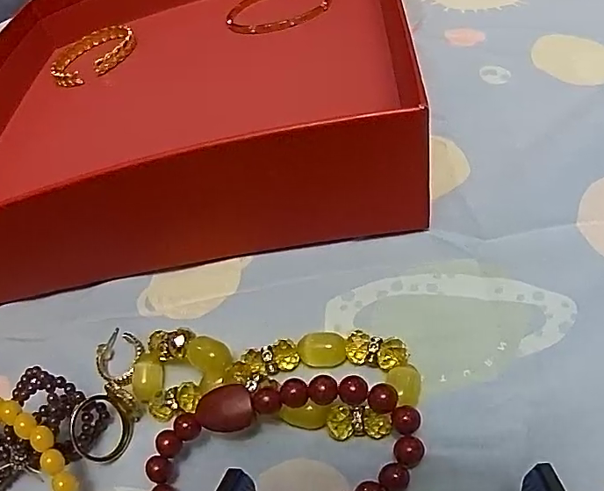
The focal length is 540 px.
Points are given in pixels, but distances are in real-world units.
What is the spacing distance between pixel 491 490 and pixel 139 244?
13.3cm

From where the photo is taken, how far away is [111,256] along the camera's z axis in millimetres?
183

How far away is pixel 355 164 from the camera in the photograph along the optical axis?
0.502ft

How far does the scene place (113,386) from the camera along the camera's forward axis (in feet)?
0.518

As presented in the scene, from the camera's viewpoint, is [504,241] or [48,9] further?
[48,9]

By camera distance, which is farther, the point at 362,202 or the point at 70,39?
the point at 70,39

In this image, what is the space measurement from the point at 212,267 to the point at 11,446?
91 mm

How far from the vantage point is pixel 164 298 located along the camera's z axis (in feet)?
0.605

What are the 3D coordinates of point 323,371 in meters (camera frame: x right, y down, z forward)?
(0.006, 0.036, 0.153)

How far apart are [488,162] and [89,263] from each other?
5.82 inches

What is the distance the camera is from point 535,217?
0.170m

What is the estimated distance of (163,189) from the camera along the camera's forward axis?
0.159m

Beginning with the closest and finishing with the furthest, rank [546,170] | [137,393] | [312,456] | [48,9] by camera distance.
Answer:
[312,456] → [137,393] → [546,170] → [48,9]

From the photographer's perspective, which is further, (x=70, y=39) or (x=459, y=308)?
(x=70, y=39)

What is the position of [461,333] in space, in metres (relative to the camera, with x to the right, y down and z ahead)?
(0.046, 0.025, 0.150)

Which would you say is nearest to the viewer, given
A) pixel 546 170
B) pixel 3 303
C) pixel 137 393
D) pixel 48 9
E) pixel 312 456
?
pixel 312 456

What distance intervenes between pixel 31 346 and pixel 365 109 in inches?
6.36

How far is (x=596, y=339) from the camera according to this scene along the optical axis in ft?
0.453

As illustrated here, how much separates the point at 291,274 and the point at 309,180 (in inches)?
1.36

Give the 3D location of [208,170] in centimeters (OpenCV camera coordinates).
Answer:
(-2.7, -2.2, 15.4)

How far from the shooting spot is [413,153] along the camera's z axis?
14.9cm

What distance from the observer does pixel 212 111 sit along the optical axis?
0.249m

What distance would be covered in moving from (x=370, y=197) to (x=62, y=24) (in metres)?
0.310
